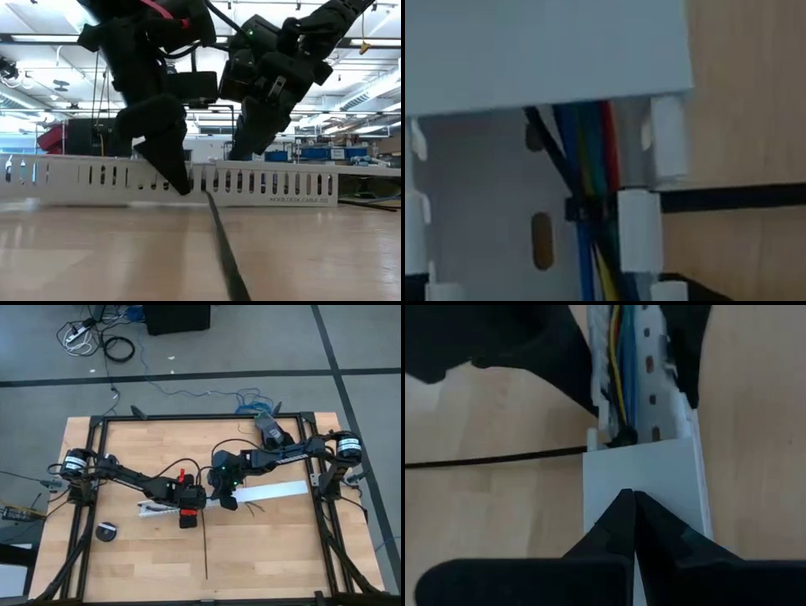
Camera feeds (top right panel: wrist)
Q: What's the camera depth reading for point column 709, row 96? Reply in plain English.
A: 14.0 cm or so.
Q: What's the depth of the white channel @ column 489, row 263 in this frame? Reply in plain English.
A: It's 11.9 cm away.
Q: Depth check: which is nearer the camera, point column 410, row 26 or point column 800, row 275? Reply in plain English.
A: Looks like point column 410, row 26.
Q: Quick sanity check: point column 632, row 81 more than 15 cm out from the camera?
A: no
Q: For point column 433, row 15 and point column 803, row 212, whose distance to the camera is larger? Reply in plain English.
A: It's point column 803, row 212.
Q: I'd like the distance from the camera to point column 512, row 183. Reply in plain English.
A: Close to 12.3 cm.
